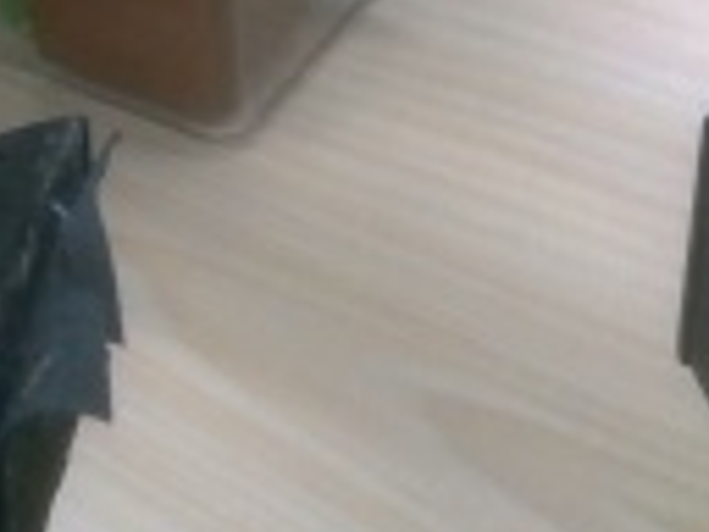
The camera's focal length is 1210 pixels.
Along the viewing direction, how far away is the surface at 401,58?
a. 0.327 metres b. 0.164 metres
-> a.
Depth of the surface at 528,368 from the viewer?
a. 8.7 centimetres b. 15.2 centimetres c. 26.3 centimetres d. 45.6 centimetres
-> c.
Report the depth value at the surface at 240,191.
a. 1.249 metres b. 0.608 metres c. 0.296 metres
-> c.
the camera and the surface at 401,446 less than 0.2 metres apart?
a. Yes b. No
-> b.
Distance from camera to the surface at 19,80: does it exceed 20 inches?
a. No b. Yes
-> a.
